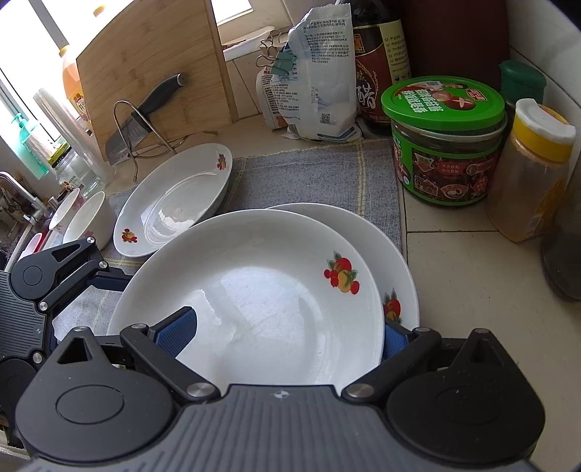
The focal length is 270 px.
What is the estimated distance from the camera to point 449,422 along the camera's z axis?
0.04 m

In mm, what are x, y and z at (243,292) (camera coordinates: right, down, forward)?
(-25, 29, 175)

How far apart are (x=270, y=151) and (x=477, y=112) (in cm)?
25.0

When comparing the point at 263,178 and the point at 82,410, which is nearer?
the point at 82,410

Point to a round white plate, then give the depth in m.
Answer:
(260, 290), 0.172 m

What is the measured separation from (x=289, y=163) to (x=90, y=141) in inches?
19.03

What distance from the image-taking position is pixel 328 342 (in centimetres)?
13.8

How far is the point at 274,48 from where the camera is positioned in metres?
0.28

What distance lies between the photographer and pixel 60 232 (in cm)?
42.2

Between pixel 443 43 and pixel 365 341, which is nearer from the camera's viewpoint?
pixel 365 341

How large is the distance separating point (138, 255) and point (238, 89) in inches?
11.74

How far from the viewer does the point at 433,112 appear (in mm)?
145

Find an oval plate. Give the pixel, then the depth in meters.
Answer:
(174, 203), 0.332 meters

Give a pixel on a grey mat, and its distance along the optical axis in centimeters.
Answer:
(316, 174), 26.9 centimeters

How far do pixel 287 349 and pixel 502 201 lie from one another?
7.40 inches

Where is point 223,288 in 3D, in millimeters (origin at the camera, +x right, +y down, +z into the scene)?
(-39, 27, 181)

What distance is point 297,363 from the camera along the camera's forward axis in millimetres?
138

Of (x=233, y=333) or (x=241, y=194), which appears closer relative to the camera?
(x=233, y=333)

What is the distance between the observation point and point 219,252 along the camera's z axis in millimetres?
185

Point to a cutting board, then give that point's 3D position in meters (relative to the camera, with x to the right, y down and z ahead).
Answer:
(152,72), at (-0.185, -0.254, 0.296)

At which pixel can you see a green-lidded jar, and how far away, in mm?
[442,137], 143 mm

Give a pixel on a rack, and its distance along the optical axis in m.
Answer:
(138,123), 0.350 m

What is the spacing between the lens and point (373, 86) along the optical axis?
222 millimetres
